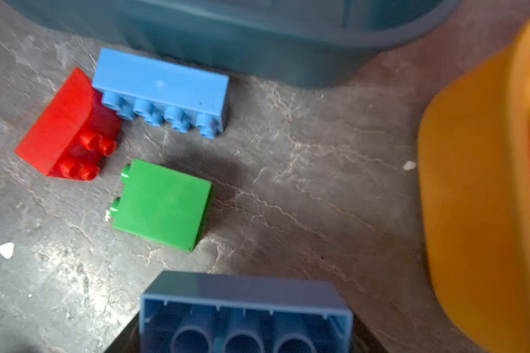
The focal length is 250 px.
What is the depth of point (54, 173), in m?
0.118
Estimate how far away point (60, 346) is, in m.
0.137
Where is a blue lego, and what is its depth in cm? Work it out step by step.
Pixel: (154, 89)
Endpoints: (93, 78), (226, 108)
Span in pixels = sqrt((226 - 93)**2 + (108 - 78)**2) = 136 px
Physical span ~ 6.5 cm
Depth = focal length * physical span / span in pixels = 250 * 6.5 / 136 = 11.9 cm
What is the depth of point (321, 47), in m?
0.089
